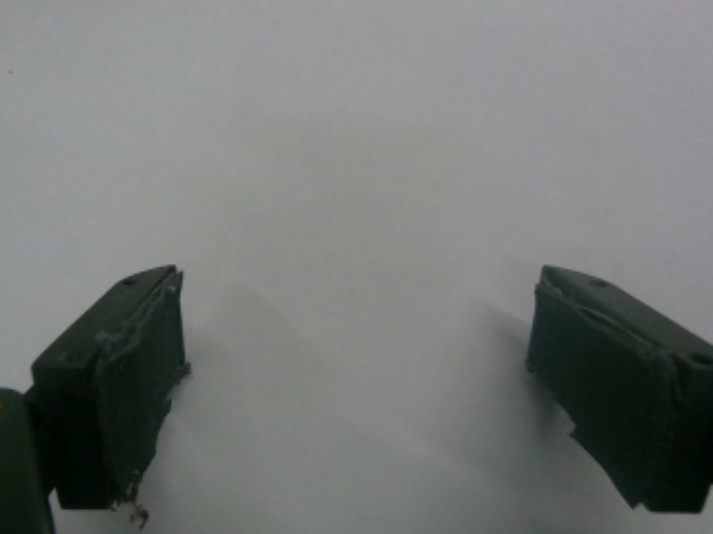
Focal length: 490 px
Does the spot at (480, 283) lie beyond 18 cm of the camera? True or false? False.
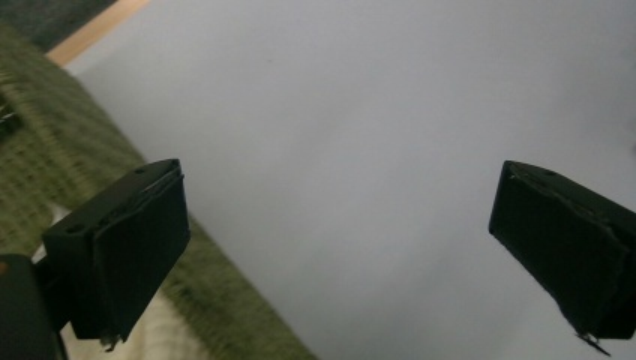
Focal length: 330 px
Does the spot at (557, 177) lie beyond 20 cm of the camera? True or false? False.
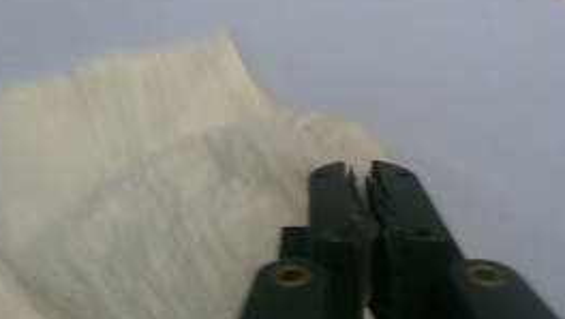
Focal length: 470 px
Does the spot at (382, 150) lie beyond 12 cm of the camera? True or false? True.
